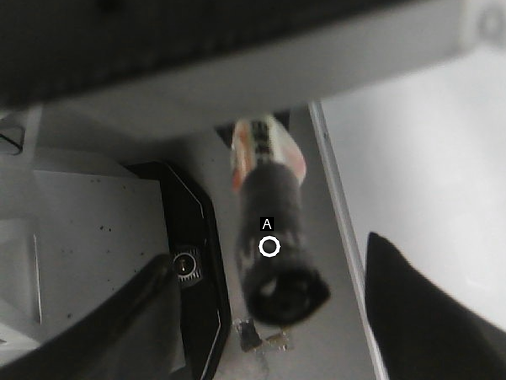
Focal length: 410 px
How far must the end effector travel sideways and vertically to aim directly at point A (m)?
left by 0.002; up by 0.007
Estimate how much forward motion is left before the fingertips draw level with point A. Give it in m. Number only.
0.007
